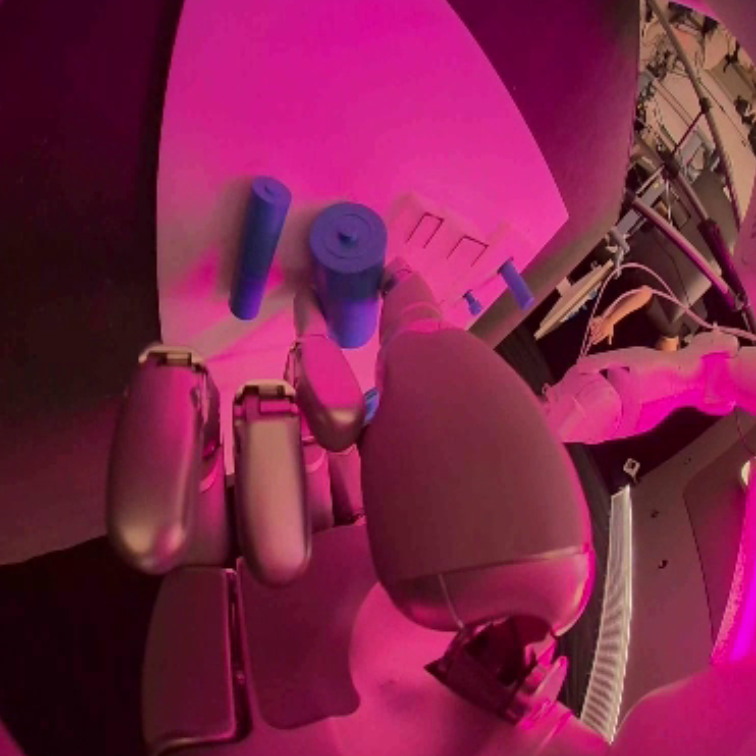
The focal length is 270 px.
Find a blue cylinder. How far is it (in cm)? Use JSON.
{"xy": [270, 200], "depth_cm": 7.8}
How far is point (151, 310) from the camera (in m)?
0.09
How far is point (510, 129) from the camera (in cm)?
12.6
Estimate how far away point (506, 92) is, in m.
0.10
